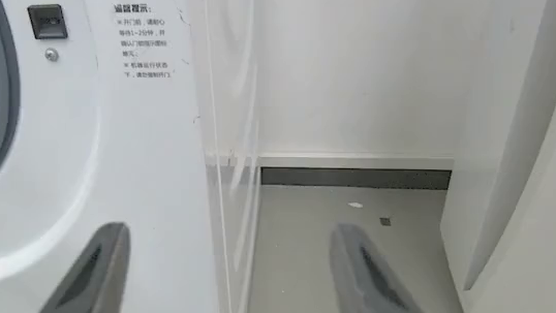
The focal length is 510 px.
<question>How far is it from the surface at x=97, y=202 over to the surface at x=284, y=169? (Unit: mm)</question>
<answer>approx 627 mm</answer>
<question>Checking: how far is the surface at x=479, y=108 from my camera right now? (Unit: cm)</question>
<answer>I'd say 66.3 cm.</answer>
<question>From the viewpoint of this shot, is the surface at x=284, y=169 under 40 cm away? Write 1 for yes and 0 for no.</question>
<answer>0</answer>
